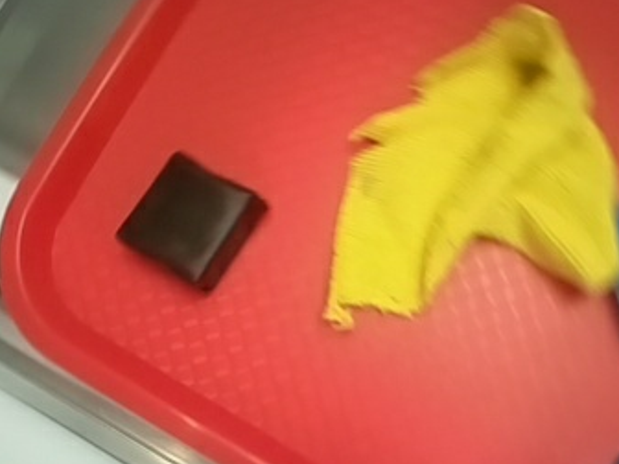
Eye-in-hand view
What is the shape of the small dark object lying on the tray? The small dark object is roughly square with a block-like form.
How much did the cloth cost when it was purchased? The price of the cloth cannot be determined from the photo.
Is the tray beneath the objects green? No, the tray is red.
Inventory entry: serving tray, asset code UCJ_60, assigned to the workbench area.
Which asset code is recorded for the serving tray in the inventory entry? The recorded asset code for the serving tray is UCJ_60.
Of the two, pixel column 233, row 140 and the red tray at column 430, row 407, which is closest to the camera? the red tray at column 430, row 407
